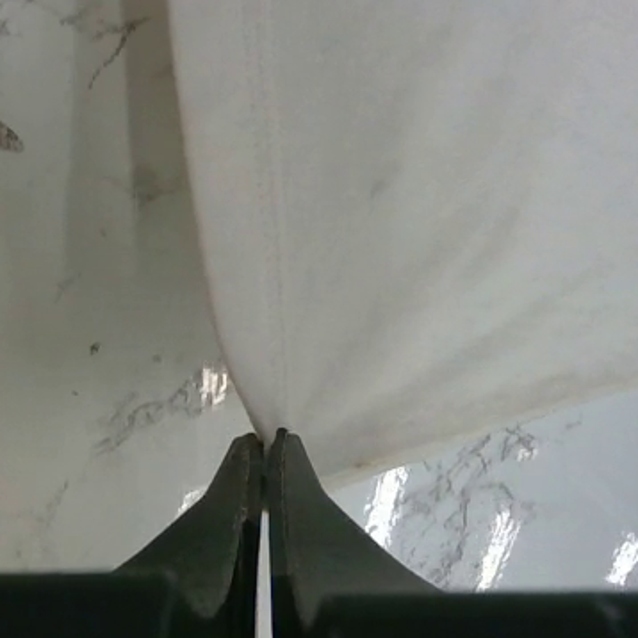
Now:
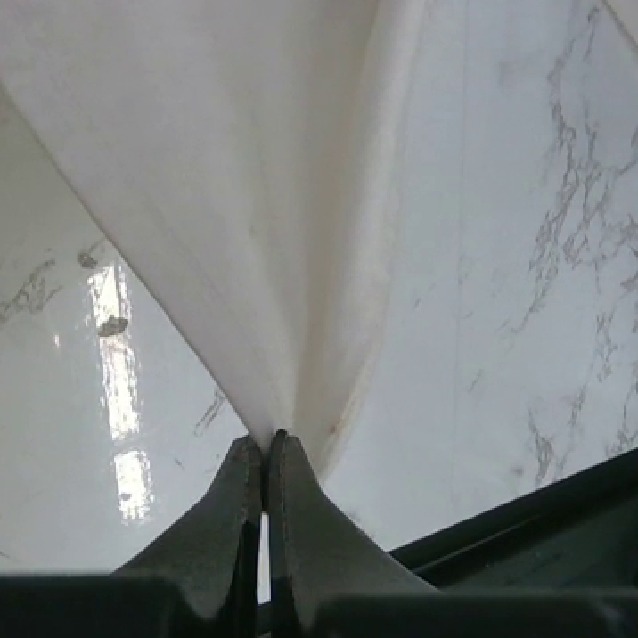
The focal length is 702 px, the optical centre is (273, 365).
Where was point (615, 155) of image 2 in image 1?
out of view
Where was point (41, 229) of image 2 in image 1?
[224, 318]
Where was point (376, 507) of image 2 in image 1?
out of view
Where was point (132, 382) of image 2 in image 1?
hidden
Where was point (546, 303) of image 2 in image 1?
out of view
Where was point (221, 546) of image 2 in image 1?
on the gripper
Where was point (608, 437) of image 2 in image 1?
out of view
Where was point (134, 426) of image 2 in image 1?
hidden
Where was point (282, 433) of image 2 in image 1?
on the gripper
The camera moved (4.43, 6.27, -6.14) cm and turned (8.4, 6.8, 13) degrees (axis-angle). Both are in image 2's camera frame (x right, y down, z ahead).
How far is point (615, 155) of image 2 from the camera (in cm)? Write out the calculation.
Match in image 1: out of view, so can't triangulate
Depth: about 36.6 cm
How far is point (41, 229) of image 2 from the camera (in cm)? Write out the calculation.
Match in image 1: (224, 318)
Lens distortion: small
Without the rotation = (224, 318) rotated by (-8.4, -6.8, -13) degrees = (142, 442)
Shift in y = 442 - 229 = 213 px
Pixels from centre = 442 - 365 = 77 px
Depth = (focal length * move down - pixels from centre * move ahead) / shift = (702 * 6.27 - 77 * (-6.14)) / 213 = (4401.54 - (-472.78)) / 213 = 4874.32 / 213 = 22.9 cm
